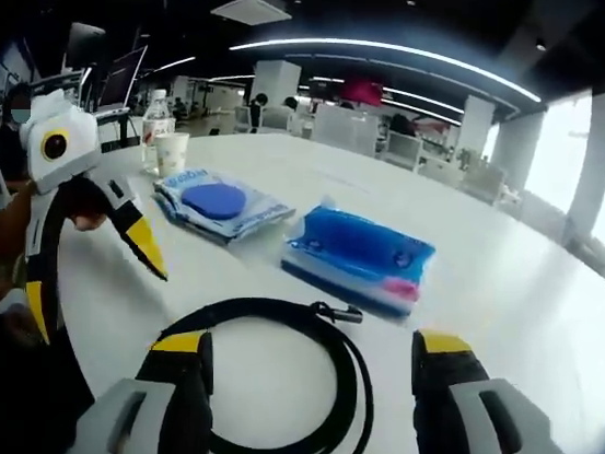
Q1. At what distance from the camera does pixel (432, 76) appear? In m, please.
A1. 3.512 meters

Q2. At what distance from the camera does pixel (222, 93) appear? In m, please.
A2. 4.415 meters

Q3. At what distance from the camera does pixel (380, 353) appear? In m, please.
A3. 0.152 meters

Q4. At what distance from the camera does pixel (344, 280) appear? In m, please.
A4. 0.202 meters

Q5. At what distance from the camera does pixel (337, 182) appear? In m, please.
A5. 0.539 meters

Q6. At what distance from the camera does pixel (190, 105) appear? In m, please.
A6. 4.341 meters

